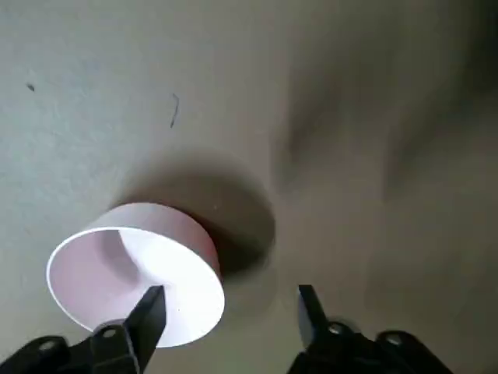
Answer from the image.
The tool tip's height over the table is 75 millimeters.
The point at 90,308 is 35 millimeters above the table.
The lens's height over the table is 179 millimeters.
